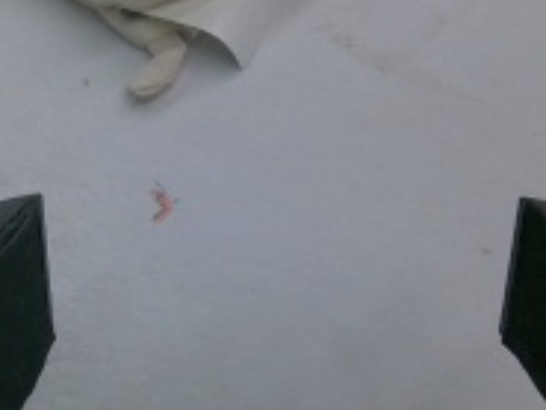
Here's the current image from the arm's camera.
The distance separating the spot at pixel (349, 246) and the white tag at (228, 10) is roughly 9.1 centimeters.
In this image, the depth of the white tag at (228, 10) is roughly 20.9 centimeters.
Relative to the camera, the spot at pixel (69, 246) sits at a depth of 16.1 centimeters.
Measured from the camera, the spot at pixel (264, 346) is 15.1 centimeters away.
